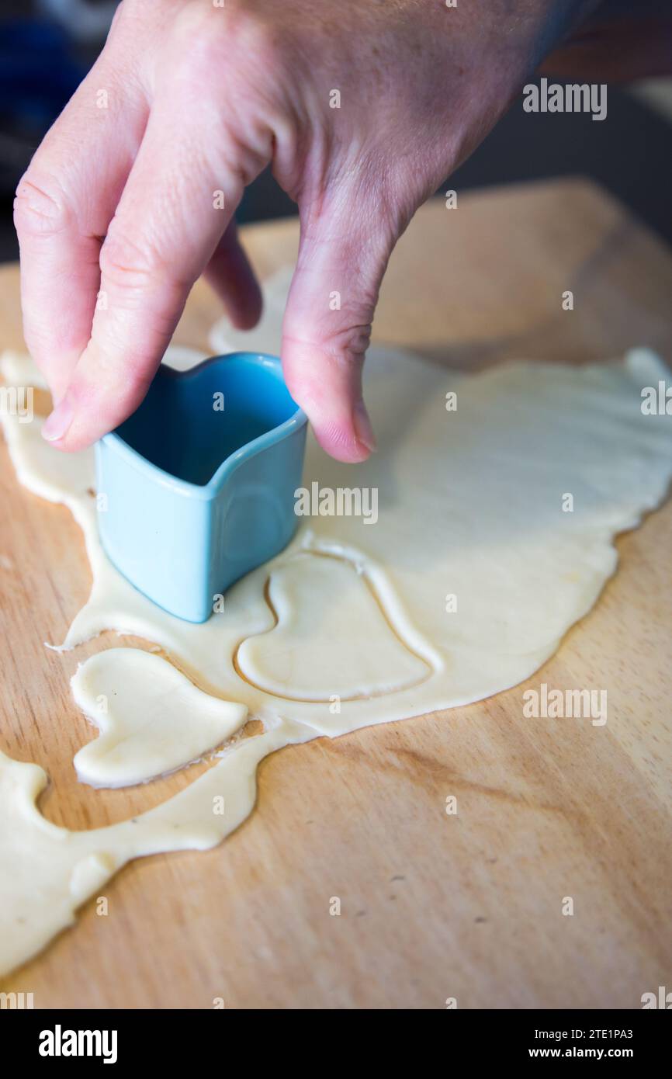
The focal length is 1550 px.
The real width of the blue cookie cutter at (202, 479) is roughly 5.0 cm.
The span of the cut-out heart shape in dough at (327, 636) from edge to edge is 4.2 cm.
The estimated depth of the blue cookie cutter at (202, 479) from the camera is 39.1 cm.
